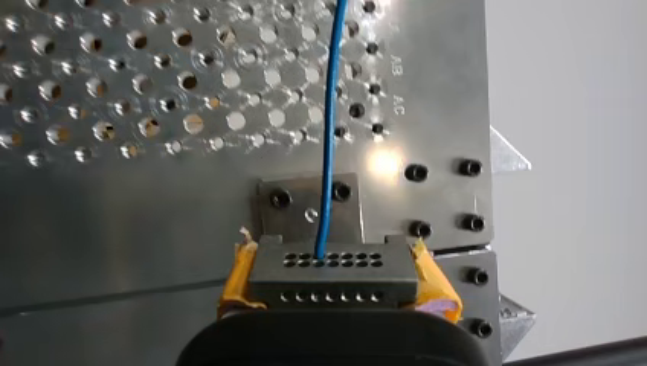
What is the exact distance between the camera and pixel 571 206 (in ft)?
0.99

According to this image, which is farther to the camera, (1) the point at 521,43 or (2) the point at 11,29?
(1) the point at 521,43

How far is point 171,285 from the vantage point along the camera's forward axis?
0.23 meters

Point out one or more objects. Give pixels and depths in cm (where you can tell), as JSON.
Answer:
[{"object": "small bolted plate", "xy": [309, 206], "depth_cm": 22.7}, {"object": "dark grey connector", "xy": [331, 275]}]

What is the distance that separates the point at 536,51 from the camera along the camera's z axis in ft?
0.92

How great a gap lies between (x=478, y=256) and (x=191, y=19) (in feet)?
0.62

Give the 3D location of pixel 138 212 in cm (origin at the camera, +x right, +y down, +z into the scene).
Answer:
(-8.9, 0.8, 21.9)

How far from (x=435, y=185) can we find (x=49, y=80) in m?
0.19

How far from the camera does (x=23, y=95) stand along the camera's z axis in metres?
0.20

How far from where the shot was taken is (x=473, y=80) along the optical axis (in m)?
0.24

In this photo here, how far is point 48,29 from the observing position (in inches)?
8.05

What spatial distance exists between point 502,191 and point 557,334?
4.37 inches

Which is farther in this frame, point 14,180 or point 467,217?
point 467,217

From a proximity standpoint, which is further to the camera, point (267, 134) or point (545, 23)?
point (545, 23)

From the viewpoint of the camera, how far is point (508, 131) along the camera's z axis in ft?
0.94

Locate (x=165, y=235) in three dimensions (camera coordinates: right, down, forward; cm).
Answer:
(-7.7, 1.9, 22.2)

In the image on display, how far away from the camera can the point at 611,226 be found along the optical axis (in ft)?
1.01

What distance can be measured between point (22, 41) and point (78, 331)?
13.5cm
